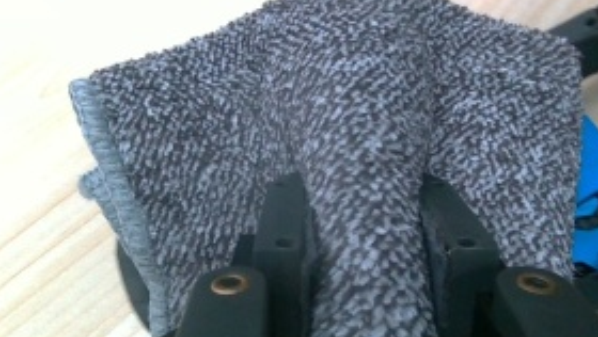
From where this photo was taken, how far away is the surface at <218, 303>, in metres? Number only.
0.063
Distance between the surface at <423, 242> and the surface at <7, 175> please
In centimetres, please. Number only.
17.3
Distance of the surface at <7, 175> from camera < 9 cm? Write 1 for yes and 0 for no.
0
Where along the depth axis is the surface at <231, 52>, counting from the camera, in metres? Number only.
0.117
